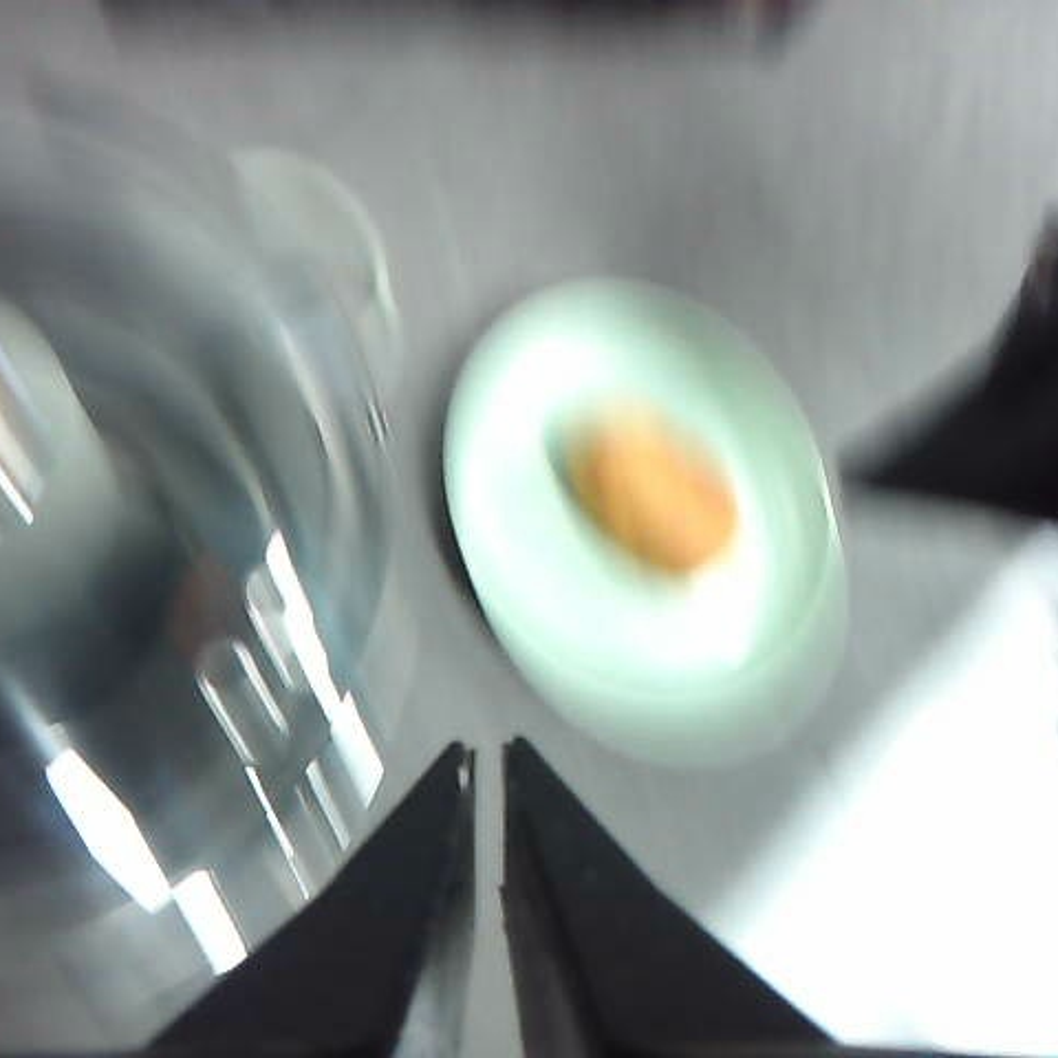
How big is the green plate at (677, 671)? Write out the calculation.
Physical size ≈ 25.4 cm
Edges: (567, 284), (724, 755)
Size in the image = sqrt((724 - 567)^2 + (755 - 284)^2) = 496 px
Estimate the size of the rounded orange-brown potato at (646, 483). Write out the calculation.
Physical size ≈ 9.1 cm
Edges: (588, 425), (717, 554)
Size in the image = sqrt((717 - 588)^2 + (554 - 425)^2) = 182 px
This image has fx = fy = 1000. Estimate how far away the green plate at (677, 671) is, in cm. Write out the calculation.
Depth = focal length * physical size / size in the image = 1000 * 25.4 / 496 = 51.2 cm
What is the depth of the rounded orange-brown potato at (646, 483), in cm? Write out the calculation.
Depth = focal length * physical size / size in the image = 1000 * 9.1 / 182 = 50.0 cm
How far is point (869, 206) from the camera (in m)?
0.627
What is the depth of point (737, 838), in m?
0.463
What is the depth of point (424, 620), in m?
0.450
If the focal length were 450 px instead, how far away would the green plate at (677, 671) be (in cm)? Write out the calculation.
Depth = focal length * physical size / size in the image = 450 * 25.4 / 496 = 23.0 cm
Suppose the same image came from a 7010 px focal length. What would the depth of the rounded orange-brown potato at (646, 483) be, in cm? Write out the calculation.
Depth = focal length * physical size / size in the image = 7010 * 9.1 / 182 = 350.5 cm
